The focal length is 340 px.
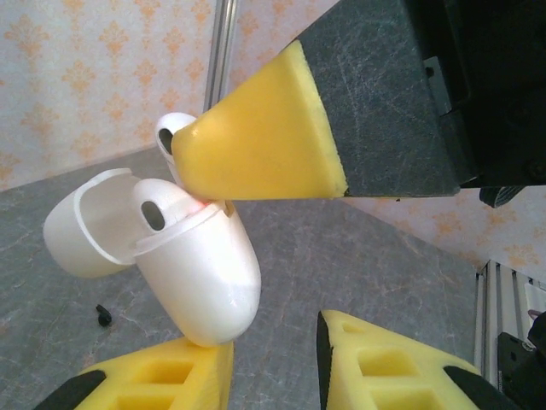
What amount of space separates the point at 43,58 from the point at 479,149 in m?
0.619

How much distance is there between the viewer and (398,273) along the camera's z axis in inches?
22.45

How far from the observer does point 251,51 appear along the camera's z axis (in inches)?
30.90

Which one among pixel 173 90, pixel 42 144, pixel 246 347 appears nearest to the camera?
pixel 246 347

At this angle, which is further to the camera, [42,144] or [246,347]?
[42,144]

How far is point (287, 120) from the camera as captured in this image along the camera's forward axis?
71mm

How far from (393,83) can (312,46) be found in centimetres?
2.1

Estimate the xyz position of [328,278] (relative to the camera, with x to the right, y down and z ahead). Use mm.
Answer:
(92, 112, 523)

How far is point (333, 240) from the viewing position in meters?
0.612

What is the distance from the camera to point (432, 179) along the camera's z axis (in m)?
0.080

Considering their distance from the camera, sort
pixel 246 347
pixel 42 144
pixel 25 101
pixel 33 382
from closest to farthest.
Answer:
pixel 33 382
pixel 246 347
pixel 25 101
pixel 42 144

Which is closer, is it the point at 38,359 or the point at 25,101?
the point at 38,359

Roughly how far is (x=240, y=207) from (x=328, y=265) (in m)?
0.195

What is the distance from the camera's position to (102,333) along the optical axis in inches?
14.43

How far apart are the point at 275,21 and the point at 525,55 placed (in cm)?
74.7

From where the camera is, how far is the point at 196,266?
0.068 metres

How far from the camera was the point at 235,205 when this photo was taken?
63.7 cm

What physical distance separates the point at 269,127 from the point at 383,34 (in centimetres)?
3.3

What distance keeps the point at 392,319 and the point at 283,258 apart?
0.602ft

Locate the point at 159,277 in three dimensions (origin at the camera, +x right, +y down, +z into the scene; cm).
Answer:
(-2.2, 1.4, 6.8)

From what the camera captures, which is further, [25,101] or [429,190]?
[25,101]

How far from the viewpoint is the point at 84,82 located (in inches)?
22.90

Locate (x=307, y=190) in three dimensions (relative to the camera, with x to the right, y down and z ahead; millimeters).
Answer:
(9, -3, 74)
